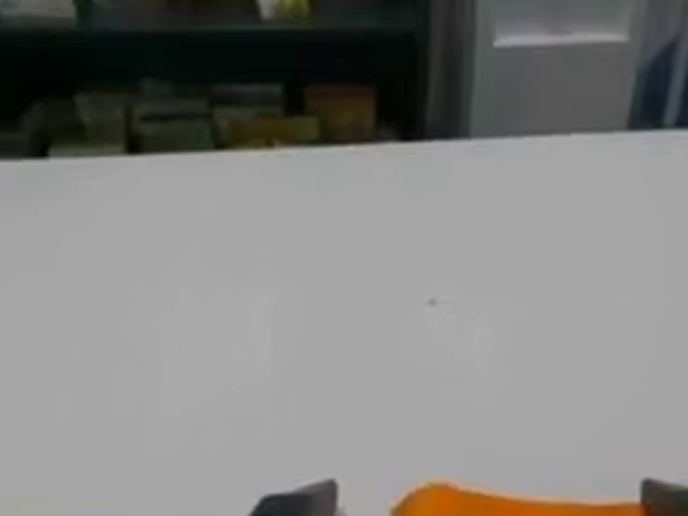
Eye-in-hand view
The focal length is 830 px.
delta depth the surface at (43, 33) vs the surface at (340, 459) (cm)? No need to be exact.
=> The difference in camera distance, the surface at (43, 33) minus the surface at (340, 459), is 119 cm.
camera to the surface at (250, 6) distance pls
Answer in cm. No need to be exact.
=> In camera coordinates, the surface at (250, 6) has a depth of 149 cm.
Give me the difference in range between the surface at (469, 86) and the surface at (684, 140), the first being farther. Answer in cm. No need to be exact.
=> How much farther the surface at (469, 86) is than the surface at (684, 140) from the camera: 103 cm.
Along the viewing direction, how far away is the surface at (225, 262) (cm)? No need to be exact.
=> The surface at (225, 262) appears at a camera distance of 33 cm.
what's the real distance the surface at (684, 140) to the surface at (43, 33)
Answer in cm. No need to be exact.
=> The actual distance between the surface at (684, 140) and the surface at (43, 33) is close to 127 cm.
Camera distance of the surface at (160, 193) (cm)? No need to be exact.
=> From the lens, the surface at (160, 193) is about 37 cm away.
